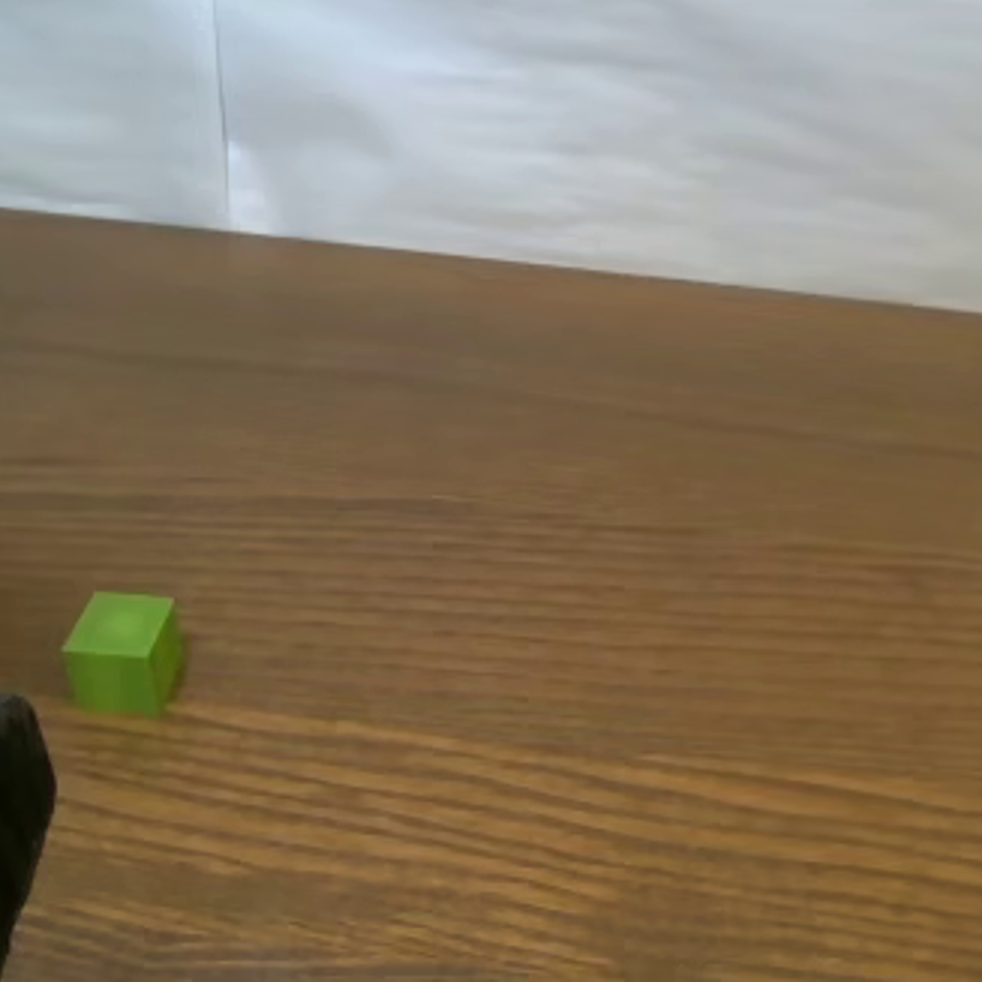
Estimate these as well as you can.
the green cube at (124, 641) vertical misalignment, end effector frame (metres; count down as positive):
0.121
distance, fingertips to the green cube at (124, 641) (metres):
0.240
